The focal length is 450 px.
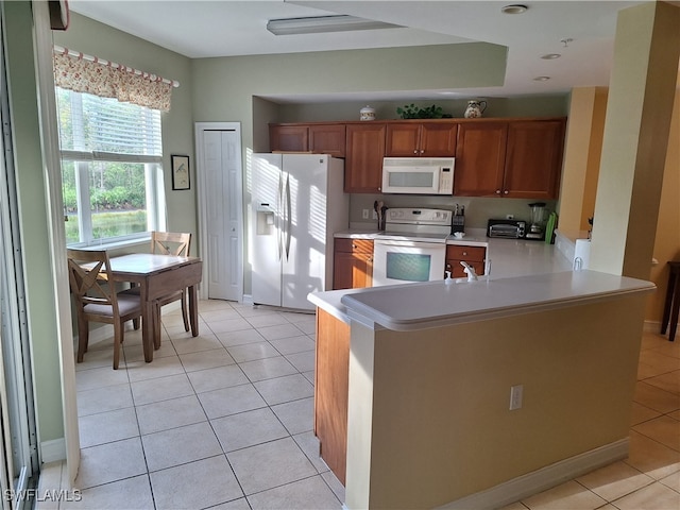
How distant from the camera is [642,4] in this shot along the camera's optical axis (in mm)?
2158

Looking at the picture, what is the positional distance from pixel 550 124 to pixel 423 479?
3746 mm

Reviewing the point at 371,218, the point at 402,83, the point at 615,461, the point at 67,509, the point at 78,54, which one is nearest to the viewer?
the point at 67,509

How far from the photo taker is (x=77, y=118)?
369 cm

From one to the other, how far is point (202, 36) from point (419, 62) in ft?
6.57

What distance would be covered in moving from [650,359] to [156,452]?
385 cm

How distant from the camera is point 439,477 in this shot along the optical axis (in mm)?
1916

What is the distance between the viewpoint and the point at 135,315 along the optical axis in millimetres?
3566

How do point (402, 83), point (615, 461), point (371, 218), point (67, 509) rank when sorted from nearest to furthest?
point (67, 509) < point (615, 461) < point (402, 83) < point (371, 218)

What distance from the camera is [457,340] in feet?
6.00

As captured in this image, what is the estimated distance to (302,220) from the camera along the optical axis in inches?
187

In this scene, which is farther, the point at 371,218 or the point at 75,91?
the point at 371,218

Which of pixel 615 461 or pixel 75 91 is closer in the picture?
pixel 615 461

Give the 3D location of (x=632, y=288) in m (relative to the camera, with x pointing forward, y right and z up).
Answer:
(2.16, 1.39, -0.16)

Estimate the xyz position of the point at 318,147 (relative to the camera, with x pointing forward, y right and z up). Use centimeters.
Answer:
(503, -24, 119)

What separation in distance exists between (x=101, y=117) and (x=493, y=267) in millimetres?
3525

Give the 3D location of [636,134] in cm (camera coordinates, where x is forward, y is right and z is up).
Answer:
(223, 146, 59)

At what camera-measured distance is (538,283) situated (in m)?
2.21

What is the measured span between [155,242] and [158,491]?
279 centimetres

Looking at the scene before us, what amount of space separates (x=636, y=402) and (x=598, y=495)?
1245 millimetres

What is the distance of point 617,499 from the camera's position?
212cm

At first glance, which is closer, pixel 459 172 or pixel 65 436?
pixel 65 436

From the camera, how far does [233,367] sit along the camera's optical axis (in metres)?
3.50
